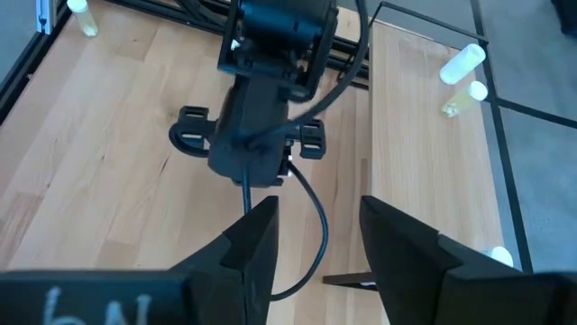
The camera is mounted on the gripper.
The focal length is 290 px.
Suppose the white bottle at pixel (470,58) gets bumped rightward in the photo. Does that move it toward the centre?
no
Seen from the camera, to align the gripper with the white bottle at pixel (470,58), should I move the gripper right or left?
right
